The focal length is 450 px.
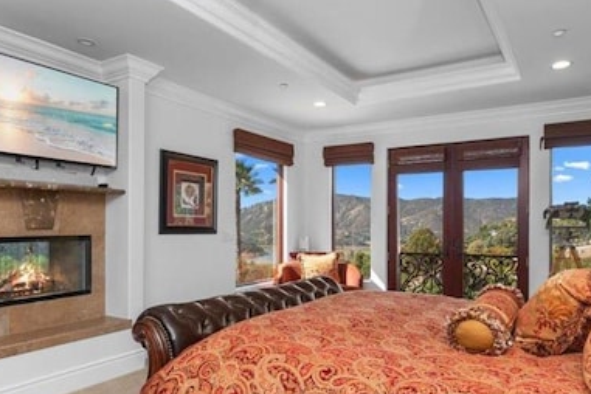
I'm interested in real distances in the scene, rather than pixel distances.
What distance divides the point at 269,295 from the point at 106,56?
2.48 meters

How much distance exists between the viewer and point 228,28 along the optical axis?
3251 millimetres

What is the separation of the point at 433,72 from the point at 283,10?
1893mm

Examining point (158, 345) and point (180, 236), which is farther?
point (180, 236)

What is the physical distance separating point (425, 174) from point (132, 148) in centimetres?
347

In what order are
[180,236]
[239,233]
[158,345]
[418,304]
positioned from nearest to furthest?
[158,345]
[418,304]
[180,236]
[239,233]

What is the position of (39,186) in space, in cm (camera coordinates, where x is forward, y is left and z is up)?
(321, 180, 7)

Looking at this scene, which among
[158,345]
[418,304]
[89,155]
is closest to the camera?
[158,345]

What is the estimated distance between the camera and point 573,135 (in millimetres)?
4712

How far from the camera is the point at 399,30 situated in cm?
368

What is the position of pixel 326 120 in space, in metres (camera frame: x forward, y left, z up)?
(5.76, -0.39, 0.96)

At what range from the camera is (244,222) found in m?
5.62

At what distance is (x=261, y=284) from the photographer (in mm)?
5748

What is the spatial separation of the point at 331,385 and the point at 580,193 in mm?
4369

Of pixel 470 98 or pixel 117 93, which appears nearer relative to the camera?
pixel 117 93

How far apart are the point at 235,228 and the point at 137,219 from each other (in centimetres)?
154

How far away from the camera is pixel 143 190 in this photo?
4.04 metres

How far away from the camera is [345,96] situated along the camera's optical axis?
15.7 ft

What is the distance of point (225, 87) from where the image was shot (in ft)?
14.8

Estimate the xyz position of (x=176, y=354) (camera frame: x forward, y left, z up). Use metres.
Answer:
(2.07, 0.55, -0.73)

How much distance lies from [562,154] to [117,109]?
449cm

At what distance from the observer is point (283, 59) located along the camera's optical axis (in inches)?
150

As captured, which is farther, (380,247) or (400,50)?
(380,247)
